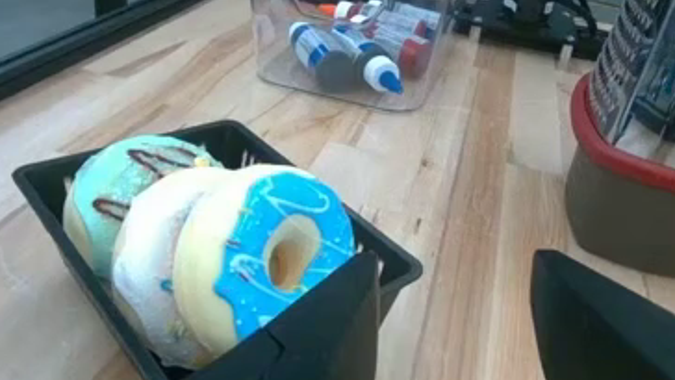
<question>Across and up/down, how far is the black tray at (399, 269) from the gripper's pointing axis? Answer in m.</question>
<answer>Move the gripper 0.014 meters to the left and 0.072 meters down.</answer>
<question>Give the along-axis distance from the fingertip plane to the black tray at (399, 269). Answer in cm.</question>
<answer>12.8 centimeters.</answer>
